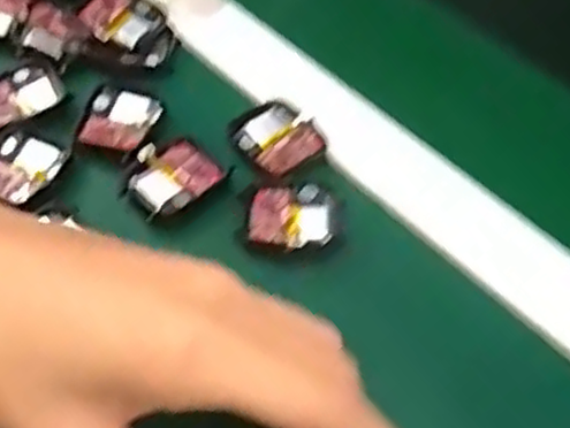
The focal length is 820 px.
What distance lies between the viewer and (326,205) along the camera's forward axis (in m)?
0.369

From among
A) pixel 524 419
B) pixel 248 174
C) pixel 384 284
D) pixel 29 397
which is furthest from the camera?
pixel 248 174

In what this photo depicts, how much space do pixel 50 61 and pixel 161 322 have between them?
0.239m

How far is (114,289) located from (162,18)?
0.771 ft

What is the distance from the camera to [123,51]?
42.0 centimetres

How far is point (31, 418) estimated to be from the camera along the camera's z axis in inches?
9.42

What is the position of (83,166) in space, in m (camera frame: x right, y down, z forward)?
(-0.094, -0.022, 0.385)

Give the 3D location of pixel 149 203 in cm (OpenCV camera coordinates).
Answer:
(-6.1, -0.5, 37.0)

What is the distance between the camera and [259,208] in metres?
0.369

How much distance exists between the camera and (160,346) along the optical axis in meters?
0.228

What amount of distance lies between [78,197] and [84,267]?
130mm

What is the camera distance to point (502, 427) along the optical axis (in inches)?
12.10

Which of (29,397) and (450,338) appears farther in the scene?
(450,338)

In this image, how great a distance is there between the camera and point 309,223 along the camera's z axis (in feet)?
1.190

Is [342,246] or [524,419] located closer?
[524,419]

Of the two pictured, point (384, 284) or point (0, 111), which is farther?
point (0, 111)

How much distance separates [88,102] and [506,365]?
232 millimetres

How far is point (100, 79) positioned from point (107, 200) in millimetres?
73

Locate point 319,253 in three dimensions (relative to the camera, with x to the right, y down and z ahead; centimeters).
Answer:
(1.5, 1.7, 35.4)

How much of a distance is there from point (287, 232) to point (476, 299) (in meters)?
0.086

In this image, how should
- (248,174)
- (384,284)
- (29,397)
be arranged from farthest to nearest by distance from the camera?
(248,174) → (384,284) → (29,397)

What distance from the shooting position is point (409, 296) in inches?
13.46

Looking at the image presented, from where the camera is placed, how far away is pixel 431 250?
356 millimetres
